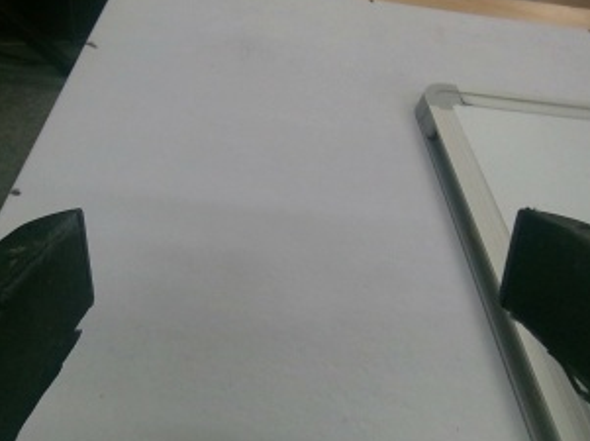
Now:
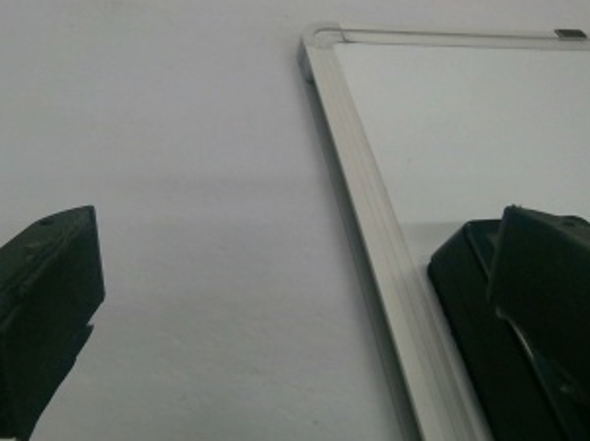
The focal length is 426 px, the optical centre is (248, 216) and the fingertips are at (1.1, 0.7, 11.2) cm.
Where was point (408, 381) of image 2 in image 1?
[550, 413]
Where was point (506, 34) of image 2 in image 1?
out of view
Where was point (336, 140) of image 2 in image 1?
[465, 194]
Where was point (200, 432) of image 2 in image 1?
out of view
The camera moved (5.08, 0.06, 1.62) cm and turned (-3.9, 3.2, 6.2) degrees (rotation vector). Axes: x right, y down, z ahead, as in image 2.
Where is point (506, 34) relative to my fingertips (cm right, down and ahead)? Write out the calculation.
Same point in image 1: out of view, so can't triangulate
Estimated depth ≈ 26.3 cm
Right of the camera ≈ 16.1 cm
Down from the camera ≈ -11.4 cm
From the fingertips = (right, down, depth) - fingertips = (16.1, -11.4, 26.3) - (1.1, 0.7, 11.2) = (15.0, -12.1, 15.1) cm
If I closed now, would that point be between the fingertips? no
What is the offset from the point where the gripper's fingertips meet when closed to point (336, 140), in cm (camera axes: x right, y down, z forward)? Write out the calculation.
Same point in image 1: (465, 194)
Lens distortion: small
With the camera's turn undone = (465, 194) rotated by (3.9, -3.2, -6.2) degrees = (432, 144)
Shift in x = 432 - 336 = 96 px
Pixels from centre = 432 - 248 = 184 px
Depth = (focal length × move right - pixels from centre × move ahead) / shift = (426 × 5.08 - 184 × 1.62) / 96 = (2164.08 - 298.08) / 96 = 1866 / 96 = 19.4 cm
Right of the camera = (x - centre x) × depth / focal length = (336 - 248) × 19.4 / 426 = 4.0 cm
Down from the camera = (y - centre y) × depth / focal length = (140 - 216) × 19.4 / 426 = -3.5 cm
From the fingertips = (right, down, depth) - fingertips = (4.0, -3.5, 19.4) - (1.1, 0.7, 11.2) = (2.9, -4.2, 8.2) cm
If I closed now, would that point be between the fingertips? no
